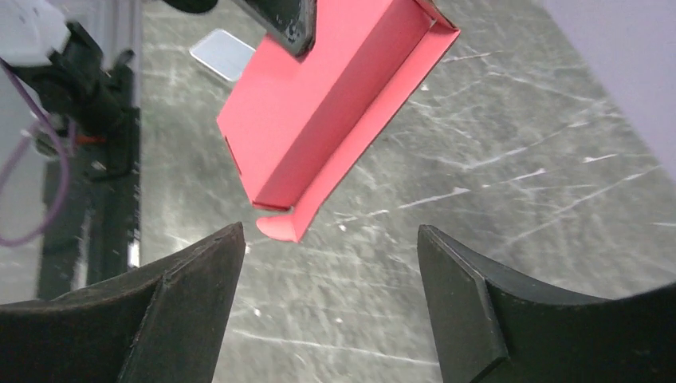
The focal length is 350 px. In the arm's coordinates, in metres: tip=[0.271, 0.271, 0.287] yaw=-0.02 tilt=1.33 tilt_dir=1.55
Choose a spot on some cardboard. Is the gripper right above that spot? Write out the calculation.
Cardboard: pixel (311, 107)
Spot straight below the gripper: (344, 314)
Error right in the image: about -0.009 m
Error up in the image: about 0.057 m
Image right, in the arm's axes = (cos(yaw), sin(yaw)) = (cos(-0.02), sin(-0.02)) = (1.000, -0.020)
Image up, in the arm's axes = (-sin(yaw), cos(yaw)) = (0.020, 1.000)
Move = error right * image right + error up * image up = -0.009 * (1.000, -0.020) + 0.057 * (0.020, 1.000) = (-0.008, 0.057) m
Goal = tip + move = (0.271, 0.271) + (-0.008, 0.057) = (0.263, 0.328) m
Distance to move = sqrt((-0.008)^2 + 0.057^2) = 0.058 m
Lined up (within 0.02 m)? 0.058 >= 0.02, so no
